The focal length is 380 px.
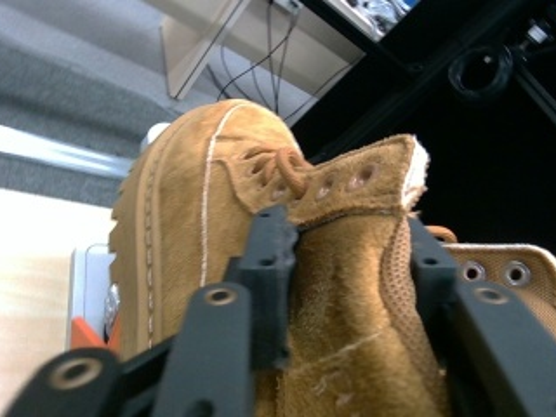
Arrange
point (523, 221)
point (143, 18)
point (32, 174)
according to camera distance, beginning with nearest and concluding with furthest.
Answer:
point (523, 221) < point (32, 174) < point (143, 18)

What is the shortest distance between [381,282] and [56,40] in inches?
66.36

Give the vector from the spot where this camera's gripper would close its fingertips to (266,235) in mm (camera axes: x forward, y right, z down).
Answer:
(-20, -20, 0)

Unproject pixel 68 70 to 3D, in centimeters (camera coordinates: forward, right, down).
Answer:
(136.0, -73.6, -48.8)

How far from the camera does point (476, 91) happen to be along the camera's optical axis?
1052 mm

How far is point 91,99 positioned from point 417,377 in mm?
1501

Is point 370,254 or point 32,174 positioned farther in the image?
point 32,174

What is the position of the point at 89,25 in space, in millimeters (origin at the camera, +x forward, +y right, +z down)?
(1575, -771, -752)

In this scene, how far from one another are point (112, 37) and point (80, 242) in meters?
1.57

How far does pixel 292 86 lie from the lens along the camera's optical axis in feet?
5.59

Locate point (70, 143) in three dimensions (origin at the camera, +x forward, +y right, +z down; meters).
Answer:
(1.196, -0.641, -0.202)

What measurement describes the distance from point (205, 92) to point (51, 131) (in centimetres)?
78.2

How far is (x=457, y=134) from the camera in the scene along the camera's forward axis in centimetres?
111.6

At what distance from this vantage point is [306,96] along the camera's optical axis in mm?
1755

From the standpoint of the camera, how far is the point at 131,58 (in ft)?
5.32

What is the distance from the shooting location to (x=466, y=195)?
3.624 feet

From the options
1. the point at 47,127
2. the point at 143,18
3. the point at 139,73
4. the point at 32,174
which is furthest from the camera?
the point at 143,18

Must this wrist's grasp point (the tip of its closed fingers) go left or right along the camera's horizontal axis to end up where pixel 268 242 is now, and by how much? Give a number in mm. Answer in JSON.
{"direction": "left", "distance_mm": 19}

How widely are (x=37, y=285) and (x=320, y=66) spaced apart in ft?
4.98

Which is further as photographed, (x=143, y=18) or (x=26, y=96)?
(x=143, y=18)

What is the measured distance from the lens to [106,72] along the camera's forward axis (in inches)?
58.28

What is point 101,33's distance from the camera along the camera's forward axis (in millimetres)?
1599

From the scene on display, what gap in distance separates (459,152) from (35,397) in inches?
48.47

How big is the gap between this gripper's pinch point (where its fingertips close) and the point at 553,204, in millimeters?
1095

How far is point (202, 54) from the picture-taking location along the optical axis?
4.990 feet

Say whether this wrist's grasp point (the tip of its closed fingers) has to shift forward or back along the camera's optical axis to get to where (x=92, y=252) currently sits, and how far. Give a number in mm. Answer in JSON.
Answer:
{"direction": "forward", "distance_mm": 247}

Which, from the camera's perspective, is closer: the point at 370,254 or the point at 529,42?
the point at 370,254
